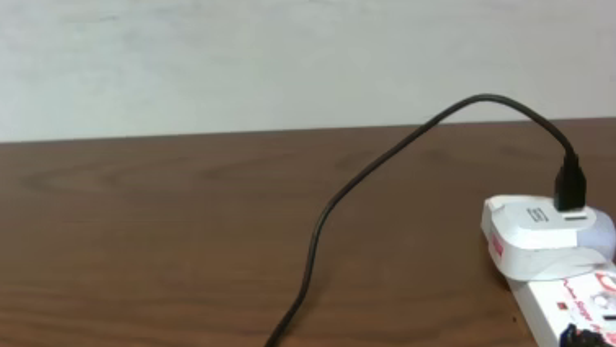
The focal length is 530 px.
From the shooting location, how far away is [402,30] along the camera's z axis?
22.58 inches

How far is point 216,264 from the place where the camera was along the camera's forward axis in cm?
40.2

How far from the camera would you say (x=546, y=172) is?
0.503 meters

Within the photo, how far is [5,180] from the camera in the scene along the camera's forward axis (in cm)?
55.0

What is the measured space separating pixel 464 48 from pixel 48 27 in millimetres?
453

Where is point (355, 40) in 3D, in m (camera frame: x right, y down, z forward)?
(0.050, -0.141, 0.579)

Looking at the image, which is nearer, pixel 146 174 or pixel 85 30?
pixel 146 174

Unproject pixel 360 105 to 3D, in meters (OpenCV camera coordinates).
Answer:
(0.058, -0.076, 0.611)

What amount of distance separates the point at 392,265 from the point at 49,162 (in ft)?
1.342

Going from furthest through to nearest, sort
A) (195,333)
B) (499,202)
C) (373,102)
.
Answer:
(373,102), (499,202), (195,333)

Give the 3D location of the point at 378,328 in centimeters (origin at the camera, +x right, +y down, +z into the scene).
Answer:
(4.4, 9.8, 33.4)

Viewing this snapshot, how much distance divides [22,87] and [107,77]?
0.107m

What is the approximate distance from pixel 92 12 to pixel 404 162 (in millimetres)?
369

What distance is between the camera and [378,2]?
0.561 meters

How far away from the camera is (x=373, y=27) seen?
0.572m

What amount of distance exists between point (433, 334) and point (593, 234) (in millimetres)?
110

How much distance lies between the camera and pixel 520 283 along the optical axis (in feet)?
1.095

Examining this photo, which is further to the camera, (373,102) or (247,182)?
(373,102)

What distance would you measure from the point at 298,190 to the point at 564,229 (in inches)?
9.54

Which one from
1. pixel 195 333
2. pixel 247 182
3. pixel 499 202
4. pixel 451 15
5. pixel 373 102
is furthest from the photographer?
pixel 373 102

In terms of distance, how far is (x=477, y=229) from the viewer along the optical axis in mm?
427

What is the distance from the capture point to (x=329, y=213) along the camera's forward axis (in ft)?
1.514
